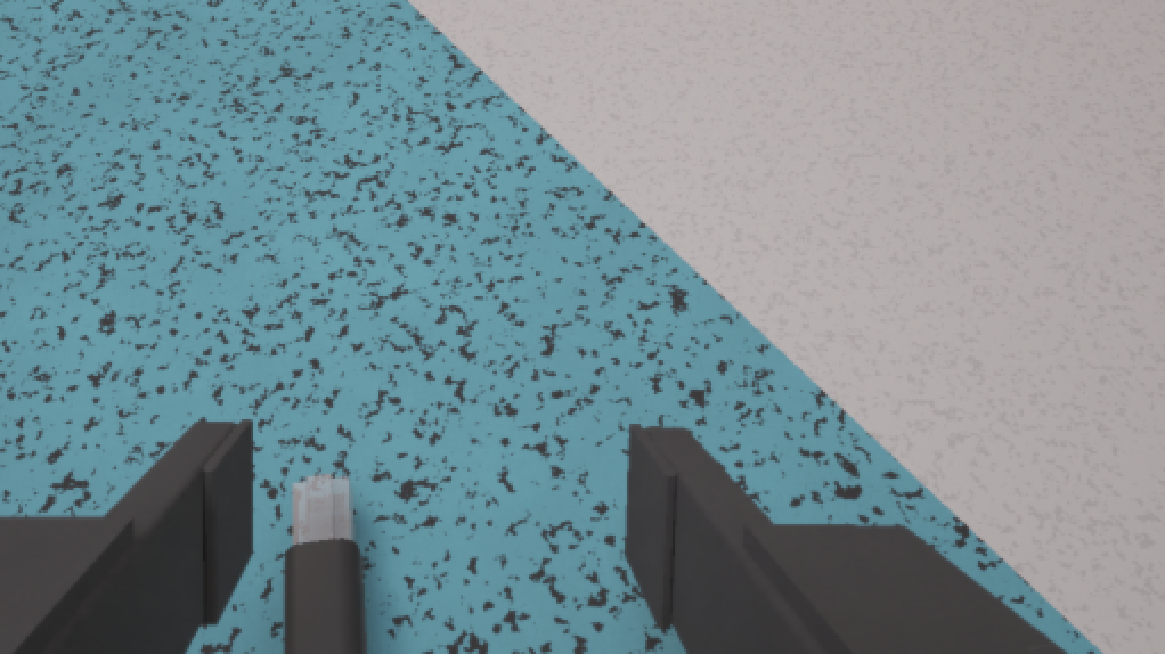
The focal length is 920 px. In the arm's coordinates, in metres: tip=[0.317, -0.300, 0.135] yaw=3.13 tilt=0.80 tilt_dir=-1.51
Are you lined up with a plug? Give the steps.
Plug: pixel (324, 620)
Spot straight below the gripper: (457, 601)
Gap right in the picture: about -0.024 m
Gap up in the picture: about -0.008 m
Picture right, in the arm's axes = (cos(yaw), sin(yaw)) = (cos(3.13), sin(3.13)) = (-1.000, 0.012)
Picture up, in the arm's axes = (-sin(yaw), cos(yaw)) = (-0.012, -1.000)
Move = gap right * picture right + gap up * picture up = -0.024 * (-1.000, 0.012) + (-0.008) * (-0.012, -1.000) = (0.024, 0.008) m
Goal = tip + move = (0.317, -0.300) + (0.024, 0.008) = (0.341, -0.292) m
Length of the move = sqrt(0.024^2 + 0.008^2) = 0.025 m
Lined up (within 0.02 m)? 0.025 >= 0.02, so no
